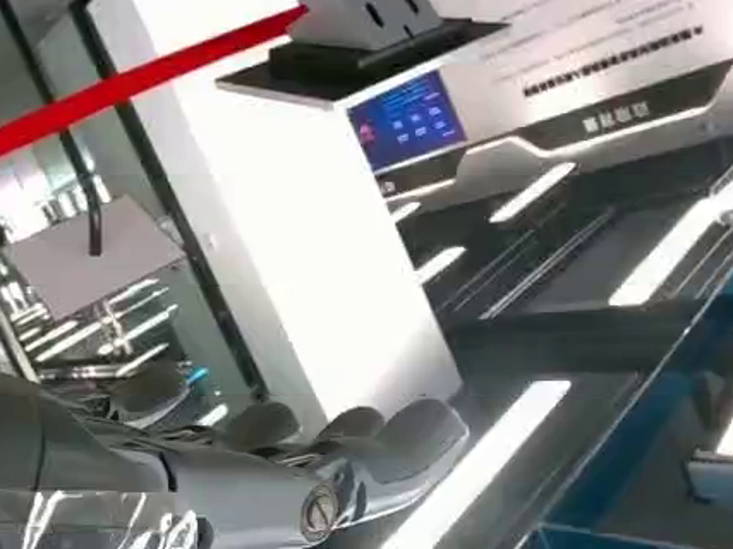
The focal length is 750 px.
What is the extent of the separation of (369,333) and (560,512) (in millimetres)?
1610

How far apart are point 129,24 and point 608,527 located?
2.85m

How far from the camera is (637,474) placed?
282.3 cm

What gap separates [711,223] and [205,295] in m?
2.91

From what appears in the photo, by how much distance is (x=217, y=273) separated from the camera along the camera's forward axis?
3.73m

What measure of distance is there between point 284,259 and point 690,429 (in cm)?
184.4

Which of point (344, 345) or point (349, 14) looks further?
point (344, 345)

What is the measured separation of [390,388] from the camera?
13.063 ft

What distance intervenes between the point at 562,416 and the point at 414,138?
4.79 meters

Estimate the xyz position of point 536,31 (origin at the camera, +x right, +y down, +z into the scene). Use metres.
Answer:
(1.596, -2.322, 7.207)

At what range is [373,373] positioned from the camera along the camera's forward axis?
153.83 inches

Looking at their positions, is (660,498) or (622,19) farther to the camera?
(622,19)

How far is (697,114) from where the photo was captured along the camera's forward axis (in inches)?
255.52

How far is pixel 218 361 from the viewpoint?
4.08 meters

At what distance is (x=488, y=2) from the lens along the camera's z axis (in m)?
7.30

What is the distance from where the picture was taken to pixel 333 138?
12.770ft

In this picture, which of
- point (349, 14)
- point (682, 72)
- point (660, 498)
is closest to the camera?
point (349, 14)

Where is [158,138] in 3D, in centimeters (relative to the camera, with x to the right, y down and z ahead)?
(-102.4, -67.0, 353.6)

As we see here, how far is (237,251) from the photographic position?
353.2cm

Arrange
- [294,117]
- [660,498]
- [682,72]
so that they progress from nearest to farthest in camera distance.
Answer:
[660,498]
[294,117]
[682,72]

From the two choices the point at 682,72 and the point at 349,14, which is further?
the point at 682,72

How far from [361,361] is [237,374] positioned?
691mm

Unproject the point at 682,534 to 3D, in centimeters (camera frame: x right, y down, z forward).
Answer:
(98.2, 81.7, 250.9)
